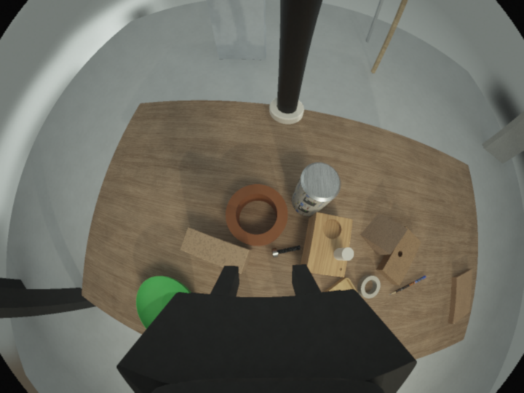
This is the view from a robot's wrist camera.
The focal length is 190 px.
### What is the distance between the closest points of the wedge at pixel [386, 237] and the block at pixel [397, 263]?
Approx. 0.008 m.

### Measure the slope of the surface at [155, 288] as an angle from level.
Approx. 39°.

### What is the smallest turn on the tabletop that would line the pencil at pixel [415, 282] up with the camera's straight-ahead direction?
Approx. 86°.

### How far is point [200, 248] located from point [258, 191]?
Approx. 0.148 m.

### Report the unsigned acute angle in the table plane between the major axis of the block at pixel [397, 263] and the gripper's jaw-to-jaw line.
Approx. 48°.

